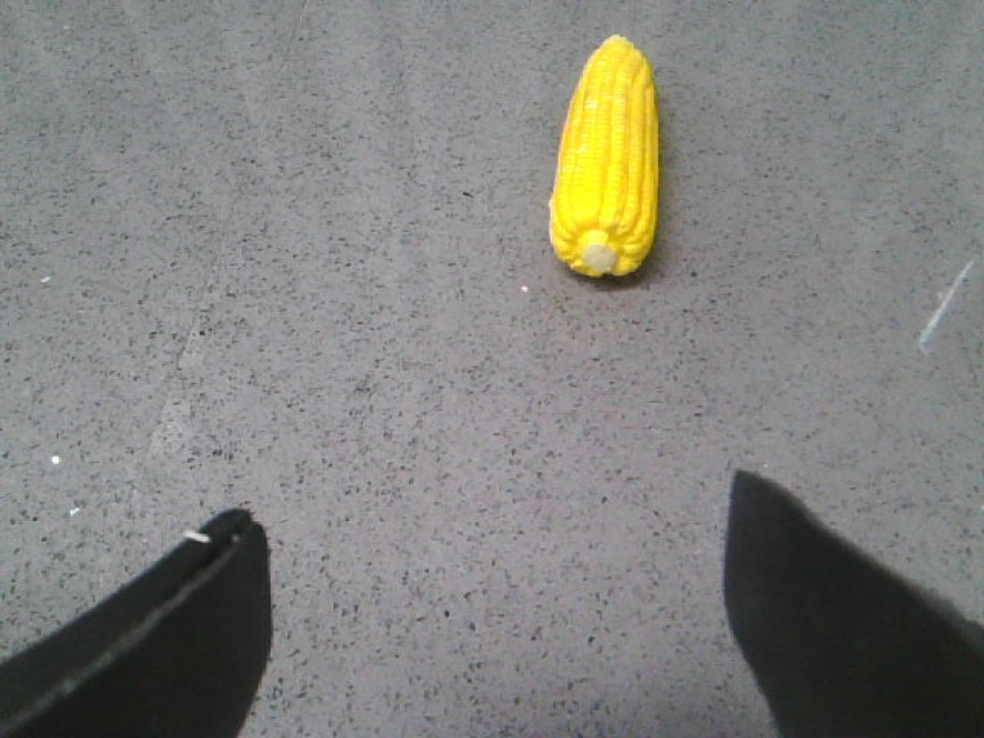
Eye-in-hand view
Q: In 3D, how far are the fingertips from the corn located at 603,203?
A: 24.7 cm.
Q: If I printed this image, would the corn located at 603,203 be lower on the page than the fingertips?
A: No.
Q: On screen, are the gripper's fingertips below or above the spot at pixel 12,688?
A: Above.
